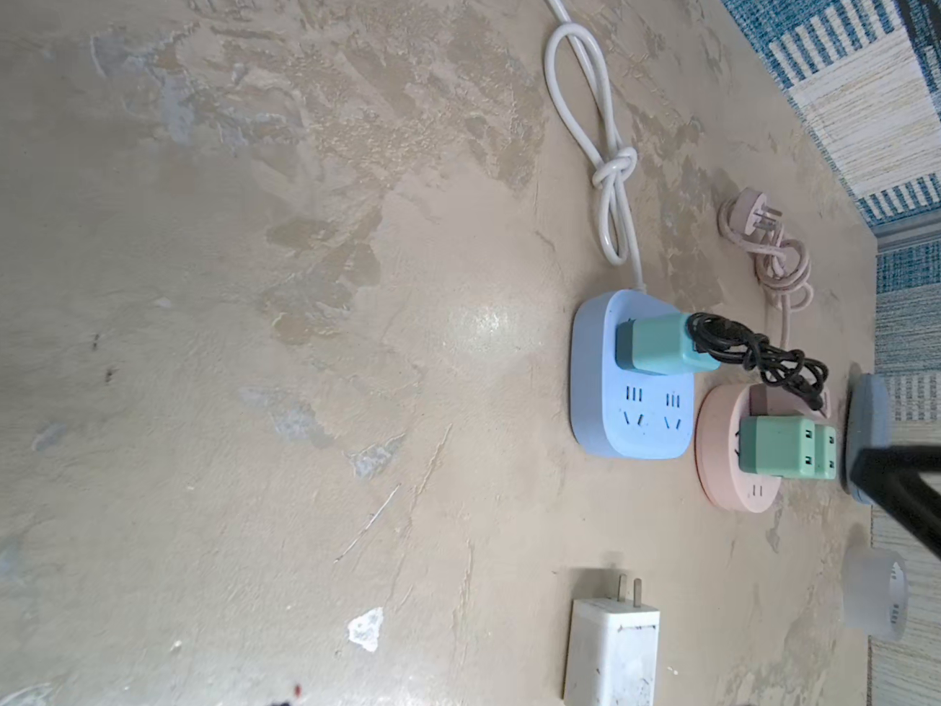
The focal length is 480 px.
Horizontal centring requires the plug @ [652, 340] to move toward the left.
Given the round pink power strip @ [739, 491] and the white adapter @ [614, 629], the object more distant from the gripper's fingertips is the round pink power strip.
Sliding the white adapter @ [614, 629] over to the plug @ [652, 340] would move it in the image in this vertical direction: up.
